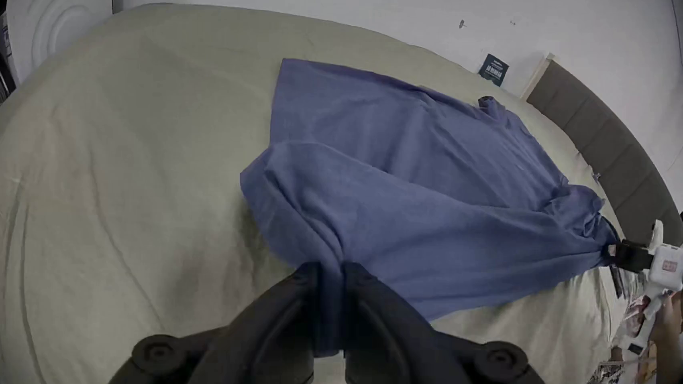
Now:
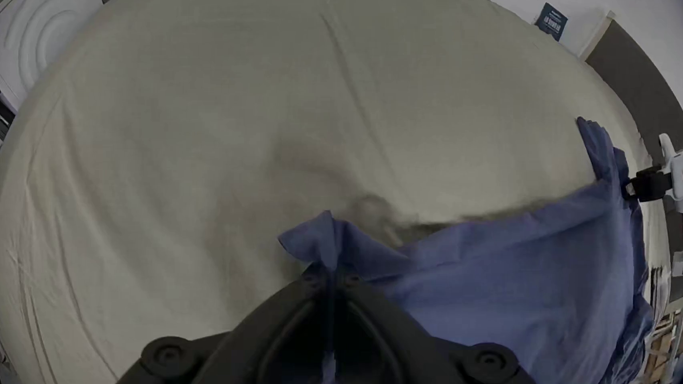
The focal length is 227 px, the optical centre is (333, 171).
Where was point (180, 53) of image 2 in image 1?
[208, 61]
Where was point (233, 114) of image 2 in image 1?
[252, 97]
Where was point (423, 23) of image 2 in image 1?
[373, 66]
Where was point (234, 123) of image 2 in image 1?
[253, 101]
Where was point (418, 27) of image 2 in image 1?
[369, 68]
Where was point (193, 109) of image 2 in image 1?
[224, 91]
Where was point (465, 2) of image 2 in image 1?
[413, 54]
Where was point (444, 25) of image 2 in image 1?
[389, 68]
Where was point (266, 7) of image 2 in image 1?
[266, 44]
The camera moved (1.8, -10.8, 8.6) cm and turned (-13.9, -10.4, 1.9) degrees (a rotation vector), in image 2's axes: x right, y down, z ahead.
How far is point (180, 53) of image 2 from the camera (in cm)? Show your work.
Match in image 1: (208, 61)
Lens distortion: too large to triangulate
Depth ~ 19.7 cm
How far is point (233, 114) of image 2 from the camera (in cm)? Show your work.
Match in image 1: (252, 97)
Lens distortion: too large to triangulate
Depth ~ 16.0 cm
